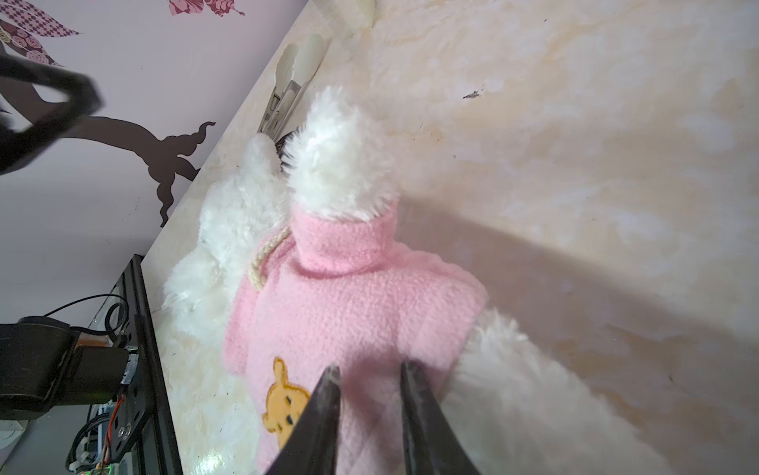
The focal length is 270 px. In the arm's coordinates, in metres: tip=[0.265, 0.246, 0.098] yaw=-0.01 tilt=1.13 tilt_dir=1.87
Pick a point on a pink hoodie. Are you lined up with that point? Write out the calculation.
Pink hoodie: pixel (365, 304)
Spot straight below the gripper: (365, 377)
Offset right in the image ≈ 0.005 m
Offset up in the image ≈ 0.022 m
Image right, in the arm's axes = (cos(yaw), sin(yaw)) = (cos(-0.01), sin(-0.01)) = (1.000, -0.010)
Image up, in the arm's axes = (-sin(yaw), cos(yaw)) = (0.010, 1.000)
Move = offset right * image right + offset up * image up = 0.005 * (1.000, -0.010) + 0.022 * (0.010, 1.000) = (0.005, 0.022) m
Goal = tip + move = (0.265, 0.246) + (0.005, 0.022) = (0.270, 0.268) m
Length of the move = sqrt(0.005^2 + 0.022^2) = 0.023 m
Lined up (within 0.02 m)? 0.023 >= 0.02, so no
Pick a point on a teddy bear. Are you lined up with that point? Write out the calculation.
Teddy bear: pixel (296, 253)
Spot straight below the gripper: (365, 377)
Offset right in the image ≈ -0.029 m
Offset up in the image ≈ 0.049 m
Image right, in the arm's axes = (cos(yaw), sin(yaw)) = (cos(-0.01), sin(-0.01)) = (1.000, -0.010)
Image up, in the arm's axes = (-sin(yaw), cos(yaw)) = (0.010, 1.000)
Move = offset right * image right + offset up * image up = -0.029 * (1.000, -0.010) + 0.049 * (0.010, 1.000) = (-0.029, 0.049) m
Goal = tip + move = (0.265, 0.246) + (-0.029, 0.049) = (0.236, 0.295) m
Length of the move = sqrt((-0.029)^2 + 0.049^2) = 0.057 m
Lined up (within 0.02 m)? 0.057 >= 0.02, so no
